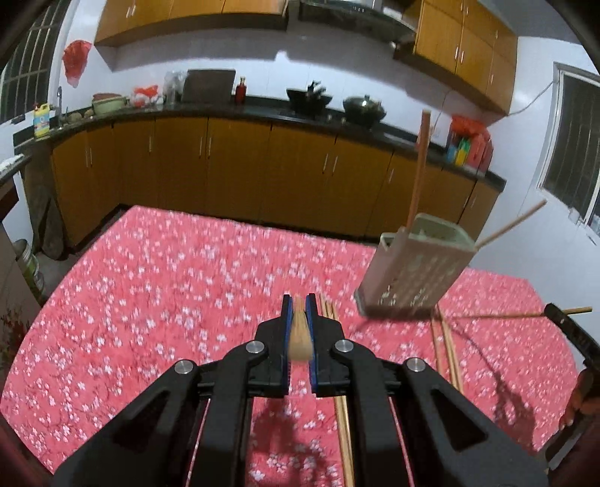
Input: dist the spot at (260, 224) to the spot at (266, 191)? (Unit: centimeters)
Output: 25.0 cm
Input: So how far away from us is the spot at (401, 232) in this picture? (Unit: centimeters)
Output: 23.6 cm
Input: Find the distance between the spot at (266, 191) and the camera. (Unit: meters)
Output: 1.415 m
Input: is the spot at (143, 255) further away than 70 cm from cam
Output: no
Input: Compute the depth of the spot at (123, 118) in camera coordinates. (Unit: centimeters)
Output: 102.4 cm
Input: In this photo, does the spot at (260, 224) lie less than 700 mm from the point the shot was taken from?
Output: no
